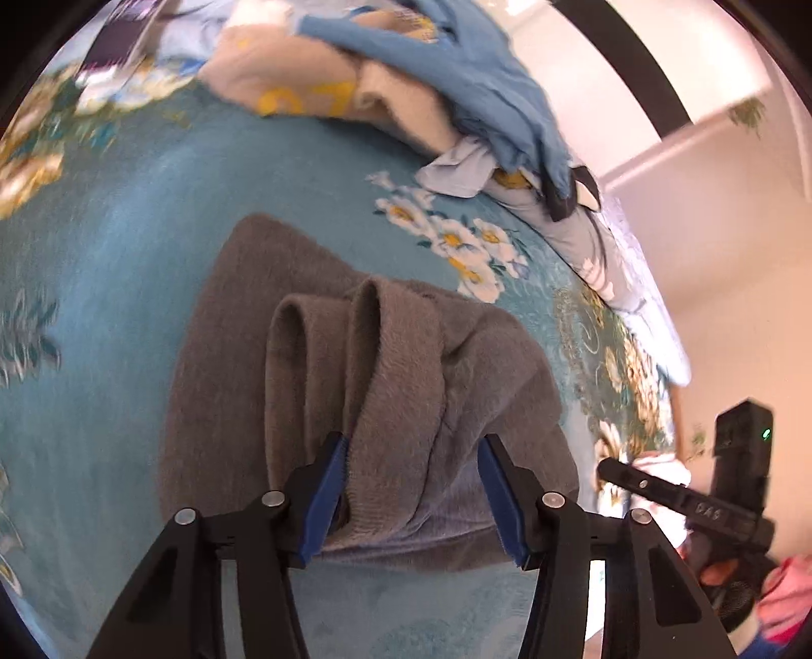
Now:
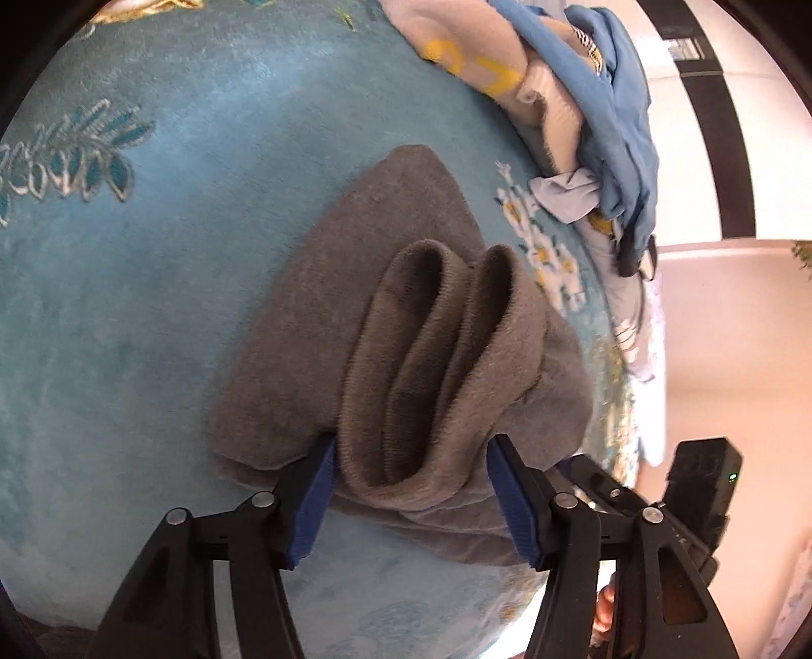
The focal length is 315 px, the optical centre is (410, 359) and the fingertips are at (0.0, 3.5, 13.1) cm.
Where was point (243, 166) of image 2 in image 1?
[126, 303]
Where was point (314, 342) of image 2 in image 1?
[204, 425]
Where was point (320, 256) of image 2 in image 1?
[191, 353]
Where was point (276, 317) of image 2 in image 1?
[171, 415]
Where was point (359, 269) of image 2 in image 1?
[228, 349]
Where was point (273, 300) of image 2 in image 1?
[170, 401]
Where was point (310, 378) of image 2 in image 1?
[206, 456]
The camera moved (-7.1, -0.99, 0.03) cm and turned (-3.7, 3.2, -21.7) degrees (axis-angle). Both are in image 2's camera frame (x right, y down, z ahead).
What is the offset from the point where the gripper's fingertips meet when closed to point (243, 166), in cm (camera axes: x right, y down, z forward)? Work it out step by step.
Match in image 1: (126, 303)
Lens distortion: too large to triangulate
Depth: about 11.6 cm
Right of the camera: about -8.2 cm
Down from the camera: about -9.5 cm
From the fingertips = (right, down, depth) - fingertips = (-8.2, -9.5, 11.6) - (0.0, 3.5, 13.1) = (-8.2, -13.0, -1.5) cm
Between the fingers? no
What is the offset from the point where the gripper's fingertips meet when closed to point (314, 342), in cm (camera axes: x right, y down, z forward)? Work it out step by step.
Match in image 1: (204, 425)
Lens distortion: too large to triangulate
Depth: about 11.8 cm
Right of the camera = (x - centre x) * depth / focal length = (314 - 410) * 11.8 / 315 = -3.6 cm
Down from the camera = (y - centre y) * depth / focal length = (342 - 359) * 11.8 / 315 = -0.6 cm
From the fingertips = (right, down, depth) - fingertips = (-3.6, -0.6, 11.8) - (0.0, 3.5, 13.1) = (-3.6, -4.1, -1.3) cm
Between the fingers? no
